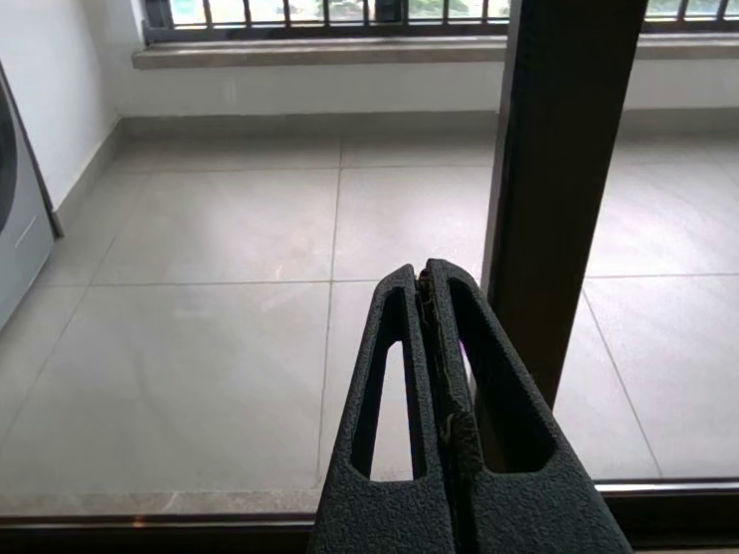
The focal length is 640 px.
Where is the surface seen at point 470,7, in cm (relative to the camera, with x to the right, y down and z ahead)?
(34.6, -92.1, 222.2)

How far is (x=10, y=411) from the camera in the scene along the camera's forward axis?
4.180 feet

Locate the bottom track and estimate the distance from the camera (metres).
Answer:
[130,530], 0.948 metres

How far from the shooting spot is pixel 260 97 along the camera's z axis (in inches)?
86.61

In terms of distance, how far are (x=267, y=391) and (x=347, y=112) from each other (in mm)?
1217

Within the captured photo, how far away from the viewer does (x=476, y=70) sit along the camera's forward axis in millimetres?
2159

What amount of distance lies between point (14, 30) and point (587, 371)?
5.139ft

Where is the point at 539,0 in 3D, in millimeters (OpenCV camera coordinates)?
(134, -218, 511)

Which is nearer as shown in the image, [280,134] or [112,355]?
[112,355]

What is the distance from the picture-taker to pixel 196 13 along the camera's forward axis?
223.5 centimetres

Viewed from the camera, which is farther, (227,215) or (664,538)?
(227,215)

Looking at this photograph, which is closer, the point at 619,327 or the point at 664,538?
the point at 664,538

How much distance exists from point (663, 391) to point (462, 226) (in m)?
0.688

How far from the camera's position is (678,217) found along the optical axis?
180.1cm

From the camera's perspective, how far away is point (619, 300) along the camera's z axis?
60.47 inches

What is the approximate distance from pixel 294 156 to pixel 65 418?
110.7 cm

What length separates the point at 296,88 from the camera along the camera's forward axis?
218.4 centimetres

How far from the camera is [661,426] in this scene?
124.0 cm
